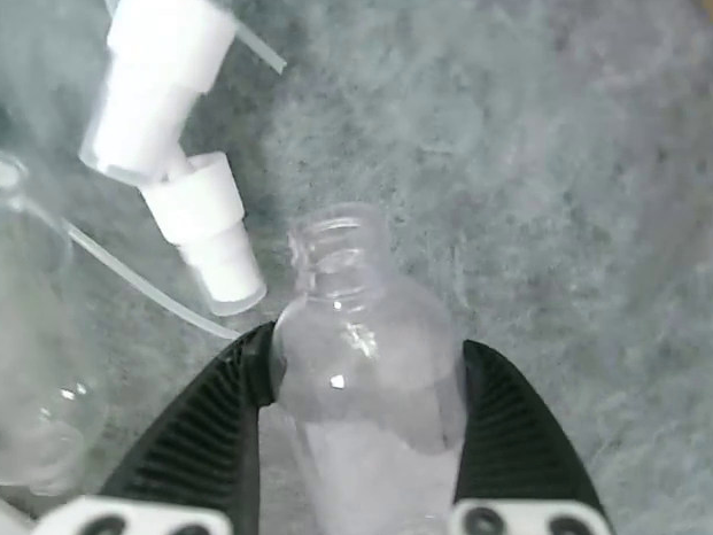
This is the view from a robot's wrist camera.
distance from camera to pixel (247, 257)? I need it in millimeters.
150 millimeters
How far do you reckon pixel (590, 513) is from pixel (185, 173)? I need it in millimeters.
116 millimeters
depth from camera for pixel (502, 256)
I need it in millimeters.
159 millimeters
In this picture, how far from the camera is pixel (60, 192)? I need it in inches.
6.0 inches
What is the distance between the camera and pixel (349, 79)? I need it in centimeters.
13.8 centimeters
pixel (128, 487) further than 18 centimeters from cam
No
